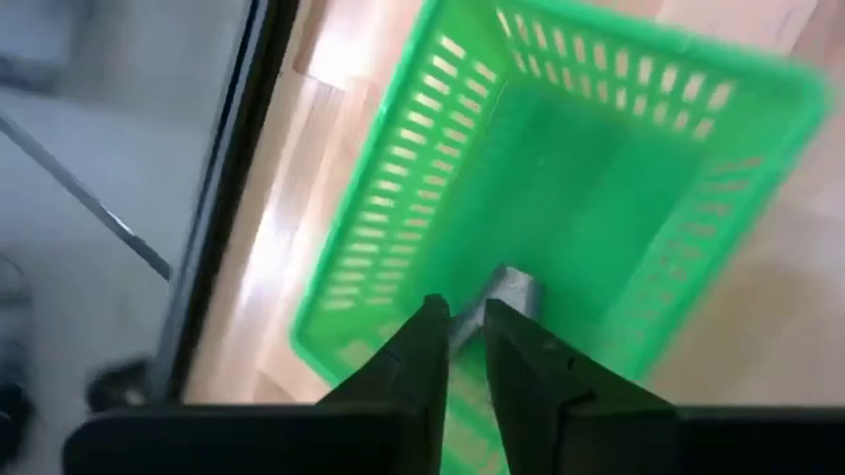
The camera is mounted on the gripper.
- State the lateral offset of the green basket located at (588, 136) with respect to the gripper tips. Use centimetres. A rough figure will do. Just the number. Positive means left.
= -7
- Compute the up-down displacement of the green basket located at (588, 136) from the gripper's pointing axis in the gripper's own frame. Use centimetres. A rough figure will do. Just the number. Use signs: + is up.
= 3
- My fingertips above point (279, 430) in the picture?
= yes
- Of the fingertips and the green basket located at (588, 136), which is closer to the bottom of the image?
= the fingertips
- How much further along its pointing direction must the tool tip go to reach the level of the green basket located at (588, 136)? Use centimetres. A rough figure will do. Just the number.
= 11
